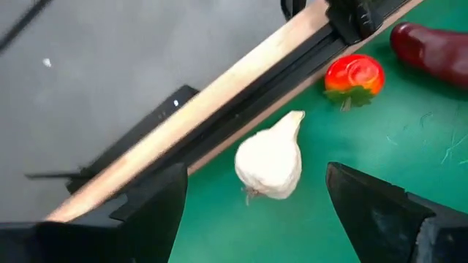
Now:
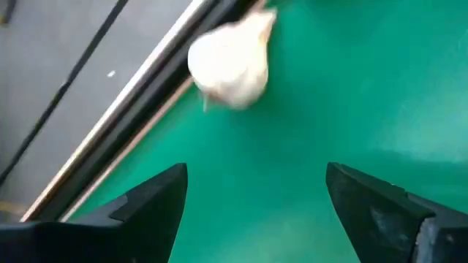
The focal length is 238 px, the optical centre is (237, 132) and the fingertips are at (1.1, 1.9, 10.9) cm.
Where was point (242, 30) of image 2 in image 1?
[277, 133]
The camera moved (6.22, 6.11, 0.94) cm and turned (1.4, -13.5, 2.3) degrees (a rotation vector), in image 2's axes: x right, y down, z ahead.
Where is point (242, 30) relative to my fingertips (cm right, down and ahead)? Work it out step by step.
In image 1: (277, 133)
Lens distortion: small
Corrected for the turn = (277, 133) rotated by (-1.4, 13.5, -2.3) degrees = (338, 136)
Disparity in y = 136 - 30 = 106 px
Pixels from centre = 136 - 132 = 4 px
Depth = (focal length · move down - pixels from centre · move ahead) / disparity = (238 · 6.11 - 4 · 0.94) / 106 = (1454.18 - 3.76) / 106 = 1450.42 / 106 = 13.7 cm
Right of the camera = (x - centre x) · depth / focal length = (242 - 237) · 13.7 / 238 = 0.3 cm
Down from the camera = (y - centre y) · depth / focal length = (30 - 132) · 13.7 / 238 = -5.9 cm
From the fingertips = (right, down, depth) - fingertips = (0.3, -5.9, 13.7) - (1.1, 1.9, 10.9) = (-0.8, -7.8, 2.8) cm
Between the fingers? no
